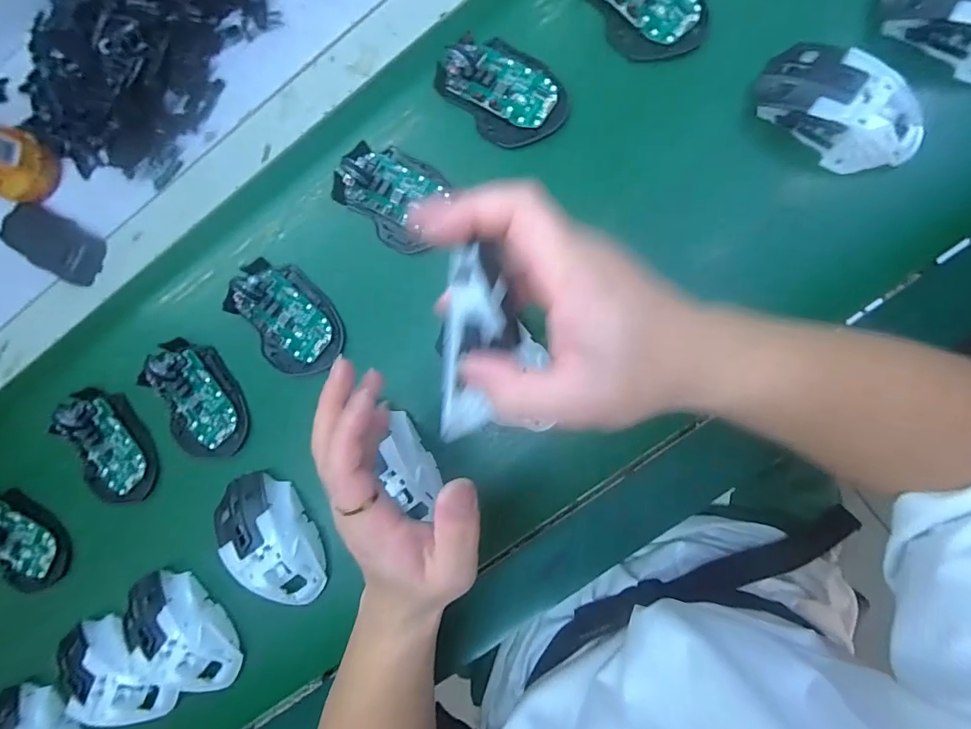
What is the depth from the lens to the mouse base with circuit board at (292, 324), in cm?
42.4
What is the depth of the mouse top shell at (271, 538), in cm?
39.9
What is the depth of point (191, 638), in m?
0.391
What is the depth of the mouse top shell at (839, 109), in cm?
34.9
